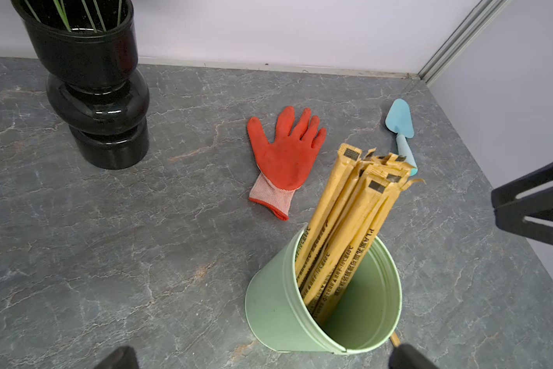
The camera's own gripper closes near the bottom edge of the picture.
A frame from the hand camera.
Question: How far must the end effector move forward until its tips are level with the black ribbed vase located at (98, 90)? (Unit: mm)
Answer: 229mm ahead.

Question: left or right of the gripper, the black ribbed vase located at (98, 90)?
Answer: Left!

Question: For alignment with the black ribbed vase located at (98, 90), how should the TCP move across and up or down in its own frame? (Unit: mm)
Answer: It's 164mm to the left and 70mm up in the gripper's frame.

